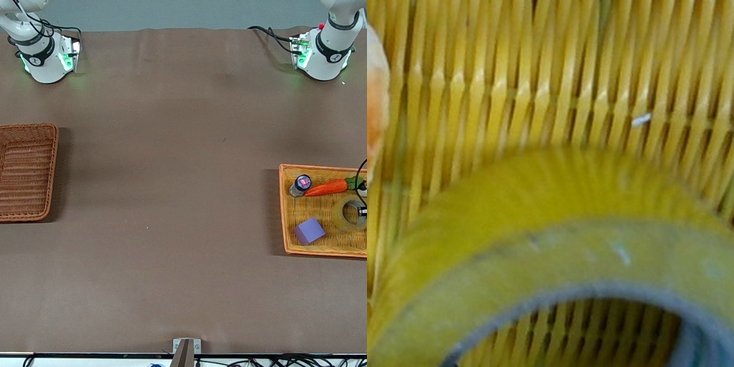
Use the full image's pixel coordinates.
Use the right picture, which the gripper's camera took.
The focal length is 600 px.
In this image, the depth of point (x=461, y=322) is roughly 5 inches.
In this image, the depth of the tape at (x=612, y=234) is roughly 5 inches.
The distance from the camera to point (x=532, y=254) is 5 inches.
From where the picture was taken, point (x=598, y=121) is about 6 inches away.
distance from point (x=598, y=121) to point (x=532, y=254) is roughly 2 inches
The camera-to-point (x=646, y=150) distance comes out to 7 inches.
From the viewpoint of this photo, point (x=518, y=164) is 6 inches away.
